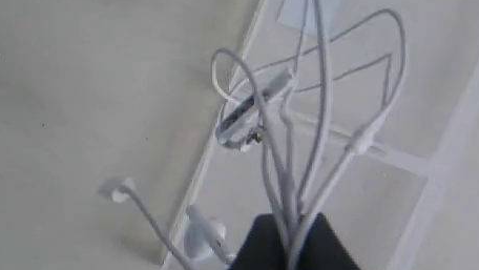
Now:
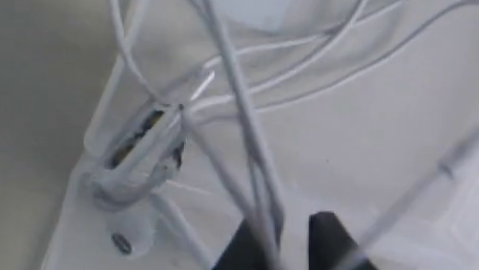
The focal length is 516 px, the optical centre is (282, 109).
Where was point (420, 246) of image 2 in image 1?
[425, 180]
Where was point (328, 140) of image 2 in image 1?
[360, 105]
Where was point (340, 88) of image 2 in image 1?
[366, 74]
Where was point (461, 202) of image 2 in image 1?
[450, 150]
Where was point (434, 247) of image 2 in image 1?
[435, 182]
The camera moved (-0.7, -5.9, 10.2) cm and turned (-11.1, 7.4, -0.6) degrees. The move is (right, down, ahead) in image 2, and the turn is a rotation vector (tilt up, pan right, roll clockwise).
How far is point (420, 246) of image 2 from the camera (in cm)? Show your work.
Match in image 1: (425, 180)
Lens distortion: small
Without the rotation = (425, 180) rotated by (11.1, -7.4, 0.6) degrees = (354, 80)
Shift in y = 80 - 246 = -166 px
Pixels from centre = 80 - 109 = -29 px
Depth = (focal length · move down - pixels from centre · move ahead) / shift = (516 · (-5.9) - (-29) · 10.2) / (-166) = (-3044.4 - (-295.8)) / (-166) = -2748.6 / (-166) = 16.6 cm
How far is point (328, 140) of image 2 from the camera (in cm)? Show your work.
Match in image 1: (360, 105)
Lens distortion: small
Without the rotation = (360, 105) rotated by (11.1, -7.4, 0.6) degrees = (294, 5)
Shift in y = 5 - 140 = -135 px
Pixels from centre = 5 - 109 = -104 px
Depth = (focal length · move down - pixels from centre · move ahead) / shift = (516 · (-5.9) - (-104) · 10.2) / (-135) = (-3044.4 - (-1060.8)) / (-135) = -1983.6 / (-135) = 14.7 cm
